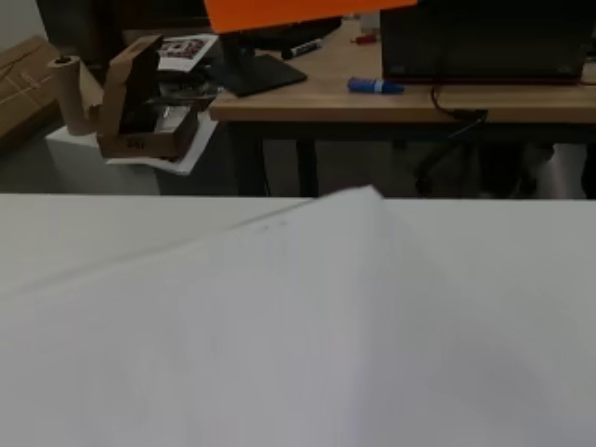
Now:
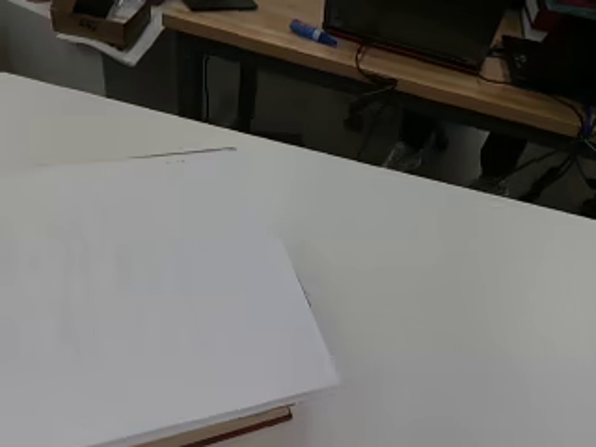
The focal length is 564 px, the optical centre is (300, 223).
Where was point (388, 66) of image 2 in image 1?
[470, 98]
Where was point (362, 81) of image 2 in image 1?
[444, 122]
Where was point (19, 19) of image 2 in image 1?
[68, 155]
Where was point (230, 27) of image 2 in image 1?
[282, 102]
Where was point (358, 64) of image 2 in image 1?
[437, 103]
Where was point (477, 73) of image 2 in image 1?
[577, 81]
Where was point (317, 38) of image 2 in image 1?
[380, 89]
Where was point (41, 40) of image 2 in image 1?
[93, 170]
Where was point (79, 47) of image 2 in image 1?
[130, 168]
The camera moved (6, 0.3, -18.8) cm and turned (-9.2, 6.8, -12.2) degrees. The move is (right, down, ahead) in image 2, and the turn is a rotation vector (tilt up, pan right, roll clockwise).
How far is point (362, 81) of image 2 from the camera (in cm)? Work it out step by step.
In image 1: (444, 122)
Lens distortion: small
Without the rotation = (444, 122) rotated by (9.2, -6.8, 12.2) degrees = (407, 56)
Shift in x = 407 - 362 = 45 px
Pixels from centre = 407 - 300 = 107 px
Depth = (focal length × move right - pixels from centre × move ahead) / shift = (564 × 6 - 107 × (-18.8)) / 45 = (3384 - (-2011.6)) / 45 = 5395.6 / 45 = 119.9 cm
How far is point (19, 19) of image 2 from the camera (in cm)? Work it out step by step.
In image 1: (68, 155)
Lens distortion: small
Without the rotation = (68, 155) rotated by (9.2, -6.8, 12.2) degrees = (6, -7)
Shift in y = -7 - 19 = -26 px
Pixels from centre = -7 - 223 = -230 px
Depth = (focal length × move down - pixels from centre × move ahead) / shift = (564 × 0.3 - (-230) × (-18.8)) / (-26) = (169.2 - 4324) / (-26) = -4154.8 / (-26) = 159.8 cm
